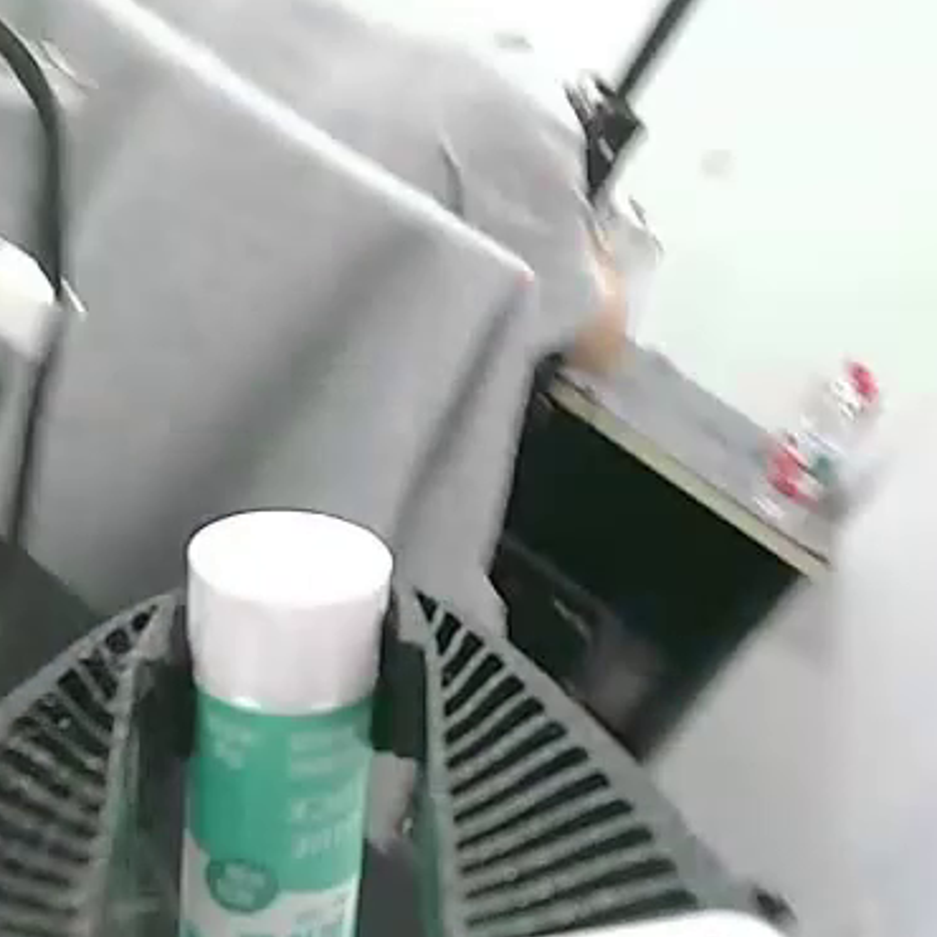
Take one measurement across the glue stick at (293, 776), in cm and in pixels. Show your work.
Real size ≈ 2.0 cm
Opposite edges: (188, 773), (368, 779)
Size in the image = √((368 - 188)² + (779 - 773)²) = 180 px
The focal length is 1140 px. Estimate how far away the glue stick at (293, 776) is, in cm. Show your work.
Depth = focal length × real size / size in the image = 1140 × 2.0 / 180 = 12.7 cm
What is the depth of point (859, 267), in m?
2.147
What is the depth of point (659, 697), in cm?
183.7
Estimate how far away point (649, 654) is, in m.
1.834
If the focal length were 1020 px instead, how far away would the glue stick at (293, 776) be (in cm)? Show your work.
Depth = focal length × real size / size in the image = 1020 × 2.0 / 180 = 11.3 cm
